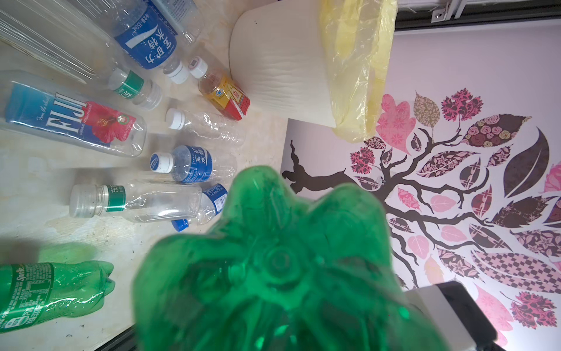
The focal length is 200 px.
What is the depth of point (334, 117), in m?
0.37
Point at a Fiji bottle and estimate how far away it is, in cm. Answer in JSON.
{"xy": [79, 122], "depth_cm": 21.2}
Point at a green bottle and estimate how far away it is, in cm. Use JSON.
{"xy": [61, 296], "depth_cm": 22.6}
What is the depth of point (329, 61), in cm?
30.7
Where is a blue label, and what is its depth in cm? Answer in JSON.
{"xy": [149, 41], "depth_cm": 24.6}
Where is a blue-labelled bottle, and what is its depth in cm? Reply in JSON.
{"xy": [193, 163], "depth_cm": 33.9}
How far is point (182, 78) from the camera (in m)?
0.31
